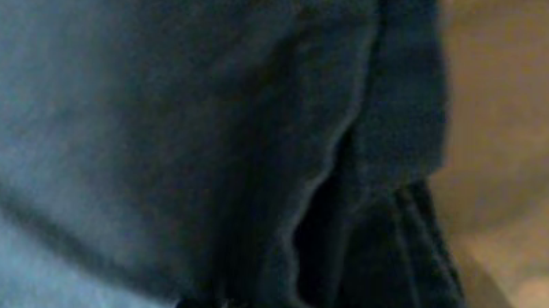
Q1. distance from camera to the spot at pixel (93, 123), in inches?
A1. About 3.3 in.

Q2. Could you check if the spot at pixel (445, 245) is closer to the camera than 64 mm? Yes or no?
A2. No

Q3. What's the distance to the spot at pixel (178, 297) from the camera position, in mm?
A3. I'd estimate 95 mm.

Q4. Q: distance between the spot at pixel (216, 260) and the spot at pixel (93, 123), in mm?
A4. Close to 38 mm.

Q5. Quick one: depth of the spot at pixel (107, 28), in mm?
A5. Looks like 78 mm.

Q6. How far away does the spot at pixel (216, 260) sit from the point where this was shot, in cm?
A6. The camera is 9.2 cm from the spot at pixel (216, 260).

